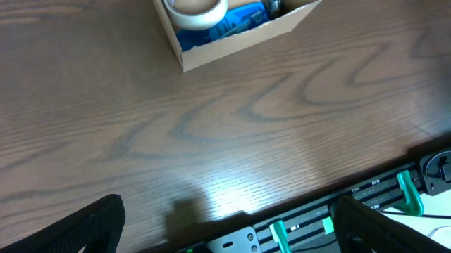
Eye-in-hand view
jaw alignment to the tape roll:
43 mm left and 65 mm up
